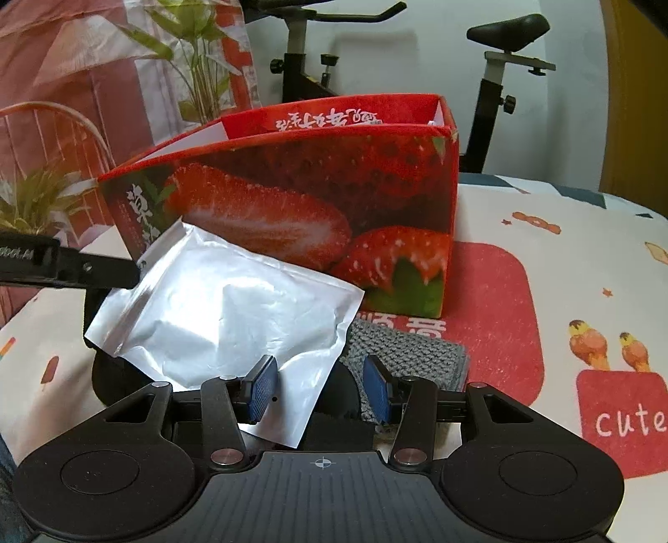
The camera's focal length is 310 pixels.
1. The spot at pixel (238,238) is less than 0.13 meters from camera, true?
nope
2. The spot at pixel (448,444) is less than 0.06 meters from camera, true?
nope
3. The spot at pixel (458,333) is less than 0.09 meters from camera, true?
nope
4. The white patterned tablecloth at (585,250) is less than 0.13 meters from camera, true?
nope
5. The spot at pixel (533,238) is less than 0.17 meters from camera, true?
nope
